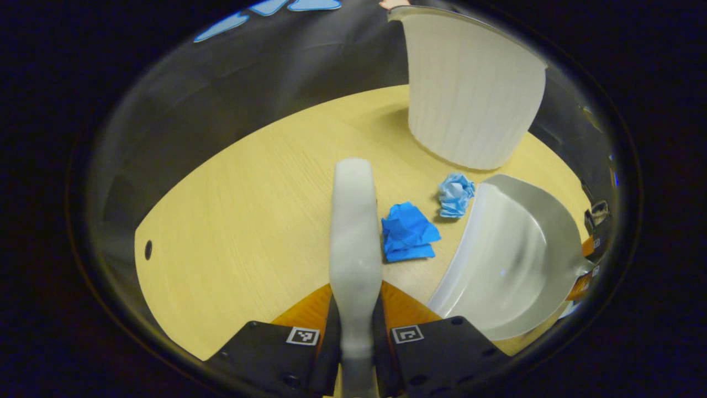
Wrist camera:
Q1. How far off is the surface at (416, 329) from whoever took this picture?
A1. 62 mm.

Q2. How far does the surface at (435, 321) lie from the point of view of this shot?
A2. 65 mm.

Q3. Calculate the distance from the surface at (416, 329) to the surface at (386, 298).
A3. 47 mm.

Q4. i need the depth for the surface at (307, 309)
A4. 93 mm.

